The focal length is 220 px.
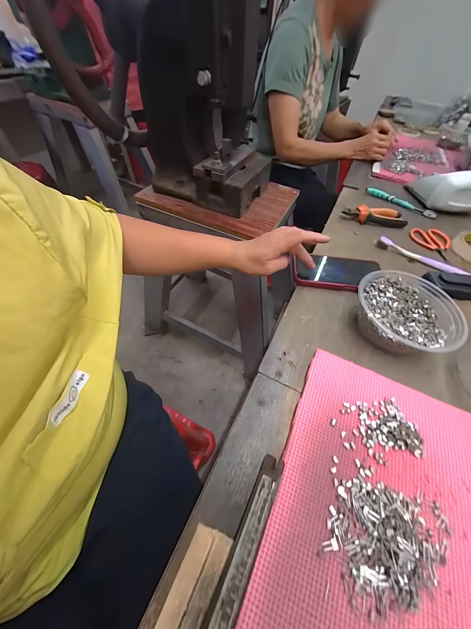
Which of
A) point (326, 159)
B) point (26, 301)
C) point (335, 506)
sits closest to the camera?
point (26, 301)

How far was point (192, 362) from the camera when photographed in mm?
1062

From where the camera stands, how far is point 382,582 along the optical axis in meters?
0.178

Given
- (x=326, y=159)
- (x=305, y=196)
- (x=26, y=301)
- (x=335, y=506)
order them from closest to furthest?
(x=26, y=301)
(x=335, y=506)
(x=326, y=159)
(x=305, y=196)

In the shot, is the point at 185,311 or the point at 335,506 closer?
the point at 335,506

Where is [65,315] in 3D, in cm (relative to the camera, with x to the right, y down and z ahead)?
(-13.8, 0.0, 18.0)

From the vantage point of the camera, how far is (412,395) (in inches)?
10.60

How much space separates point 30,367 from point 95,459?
17.8 centimetres

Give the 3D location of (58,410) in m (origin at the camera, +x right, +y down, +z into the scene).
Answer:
(-0.151, 0.081, 0.191)

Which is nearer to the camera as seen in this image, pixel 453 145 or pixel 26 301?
pixel 26 301

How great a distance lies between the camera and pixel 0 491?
0.150m

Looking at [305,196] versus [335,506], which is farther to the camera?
[305,196]

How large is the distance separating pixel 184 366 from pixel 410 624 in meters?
0.959

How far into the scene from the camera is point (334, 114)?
36.00 inches

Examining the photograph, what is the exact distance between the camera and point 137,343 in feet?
3.631

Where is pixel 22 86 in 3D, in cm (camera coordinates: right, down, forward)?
(-109.3, -117.3, 112.2)

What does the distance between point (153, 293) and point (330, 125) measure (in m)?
1.140

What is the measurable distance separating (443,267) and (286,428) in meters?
0.456

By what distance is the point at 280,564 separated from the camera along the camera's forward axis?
7.37 inches

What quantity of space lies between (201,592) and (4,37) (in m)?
2.303

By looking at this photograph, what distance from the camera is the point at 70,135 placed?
1.266 m

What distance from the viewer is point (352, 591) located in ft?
0.585

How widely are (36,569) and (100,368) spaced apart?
216mm
